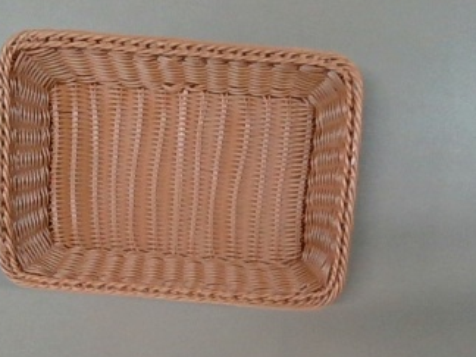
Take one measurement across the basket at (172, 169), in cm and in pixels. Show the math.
Real span ≈ 24.4 cm
Edge pixels: (163, 296), (184, 40)
Span in pixels = √((184 - 163)² + (296 - 40)²) = 257 px
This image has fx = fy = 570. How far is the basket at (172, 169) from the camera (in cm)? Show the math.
Distance from the camera = focal length × real span / span in pixels = 570 × 24.4 / 257 = 54.1 cm
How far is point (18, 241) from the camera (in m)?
0.571
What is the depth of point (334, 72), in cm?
53.1
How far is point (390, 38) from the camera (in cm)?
58.1
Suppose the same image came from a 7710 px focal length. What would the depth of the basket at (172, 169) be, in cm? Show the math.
Distance from the camera = focal length × real span / span in pixels = 7710 × 24.4 / 257 = 732.0 cm
